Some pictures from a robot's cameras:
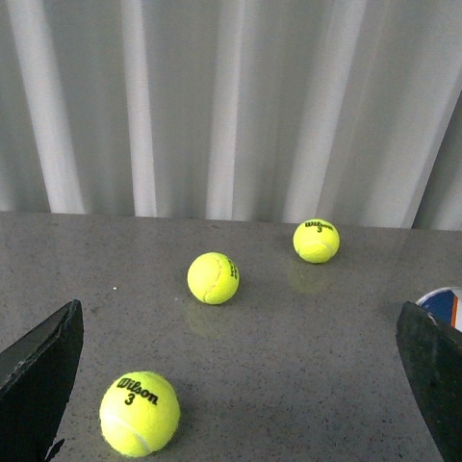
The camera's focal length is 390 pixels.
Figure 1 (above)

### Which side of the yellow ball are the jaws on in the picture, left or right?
Right.

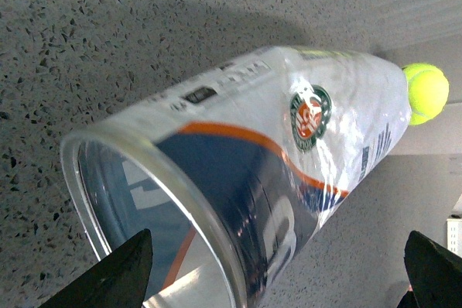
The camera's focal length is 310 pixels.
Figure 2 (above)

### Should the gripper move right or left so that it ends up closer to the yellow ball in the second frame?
Right.

